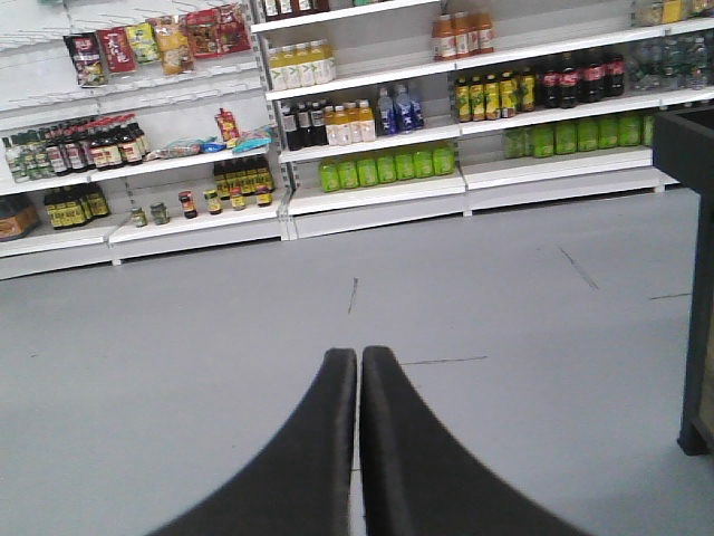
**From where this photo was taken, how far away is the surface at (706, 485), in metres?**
approximately 1.152 m

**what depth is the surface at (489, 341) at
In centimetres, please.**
approximately 174.1 cm

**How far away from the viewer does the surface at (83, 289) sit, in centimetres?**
approximately 267.1 cm

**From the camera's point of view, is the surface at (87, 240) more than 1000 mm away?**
yes

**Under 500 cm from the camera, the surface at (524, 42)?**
yes

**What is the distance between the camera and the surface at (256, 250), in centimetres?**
approximately 277.6 cm

